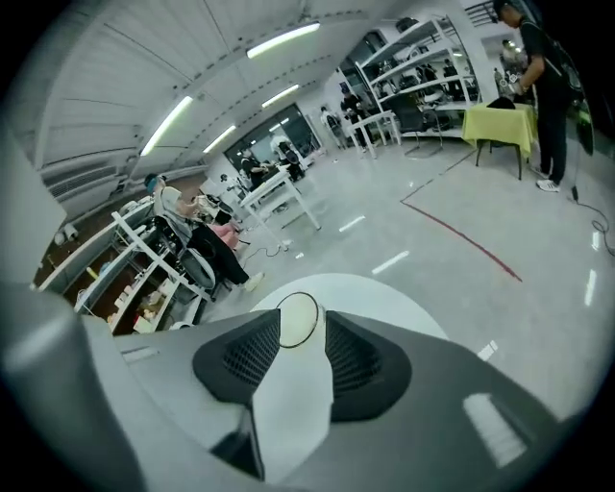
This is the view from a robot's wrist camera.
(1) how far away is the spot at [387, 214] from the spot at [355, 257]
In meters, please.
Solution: 0.585
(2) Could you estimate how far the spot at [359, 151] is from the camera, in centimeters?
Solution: 291.6
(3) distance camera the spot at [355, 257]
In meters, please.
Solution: 1.208
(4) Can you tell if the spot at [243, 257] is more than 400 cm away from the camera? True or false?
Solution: false
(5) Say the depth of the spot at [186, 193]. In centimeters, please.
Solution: 380.9
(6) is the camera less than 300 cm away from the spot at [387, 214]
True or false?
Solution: true
